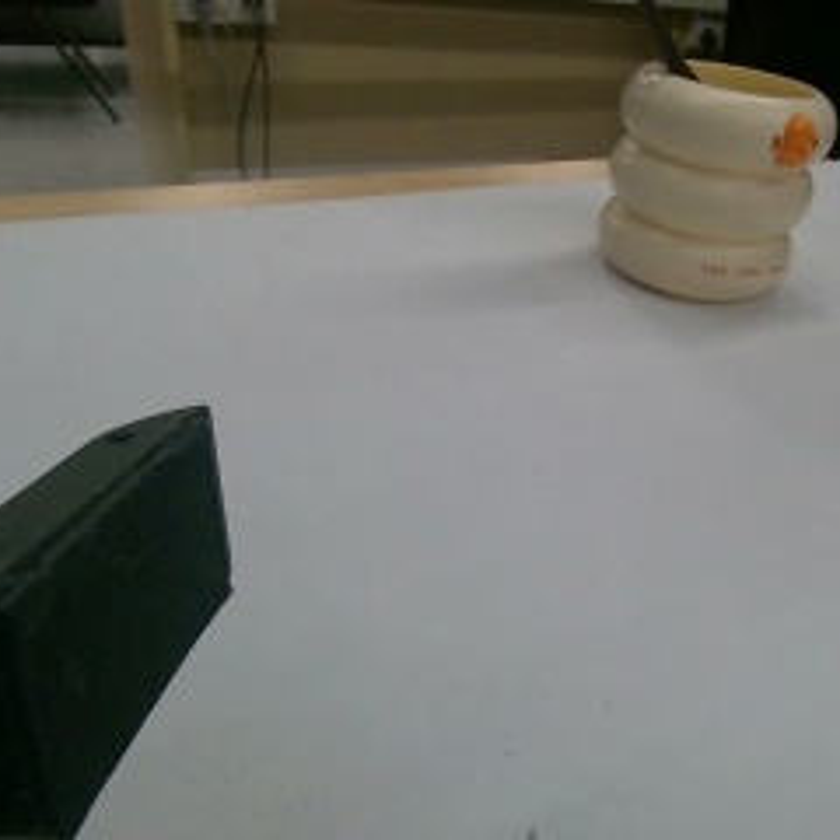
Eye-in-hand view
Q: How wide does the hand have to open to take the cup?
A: 98 mm
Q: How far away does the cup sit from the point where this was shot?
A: 334 mm
